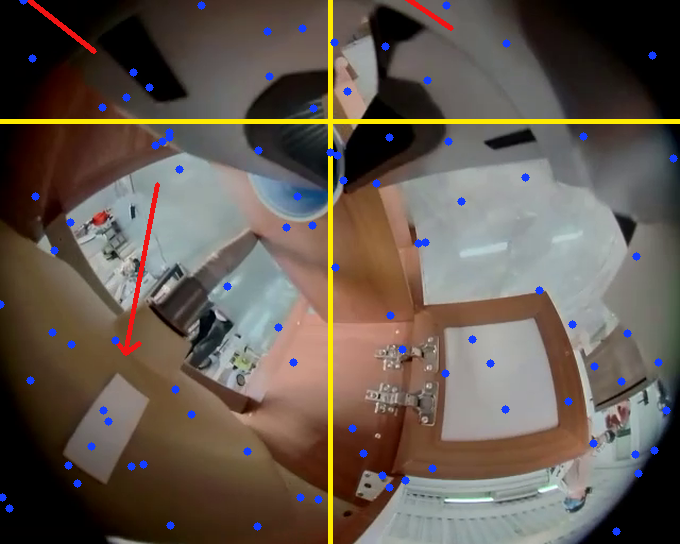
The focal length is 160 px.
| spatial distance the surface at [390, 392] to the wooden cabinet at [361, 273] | 197 mm |
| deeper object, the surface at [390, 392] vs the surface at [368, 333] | The surface at [368, 333] |
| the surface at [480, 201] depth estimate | 426 mm |
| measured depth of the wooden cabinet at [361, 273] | 265 mm |
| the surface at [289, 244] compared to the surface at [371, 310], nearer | The surface at [289, 244] |
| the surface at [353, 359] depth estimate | 286 mm |
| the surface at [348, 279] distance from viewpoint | 284 mm |
